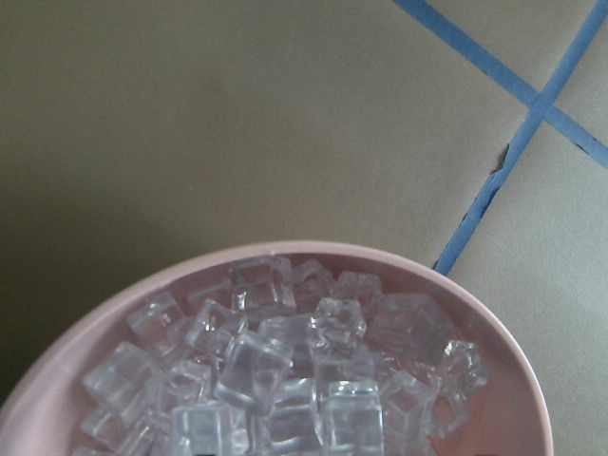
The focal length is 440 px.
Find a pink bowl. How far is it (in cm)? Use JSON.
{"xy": [43, 412], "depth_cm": 15.8}
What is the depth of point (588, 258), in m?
0.28
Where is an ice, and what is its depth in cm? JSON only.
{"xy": [258, 361], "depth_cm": 16.8}
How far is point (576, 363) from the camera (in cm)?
28.7
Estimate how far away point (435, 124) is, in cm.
24.2
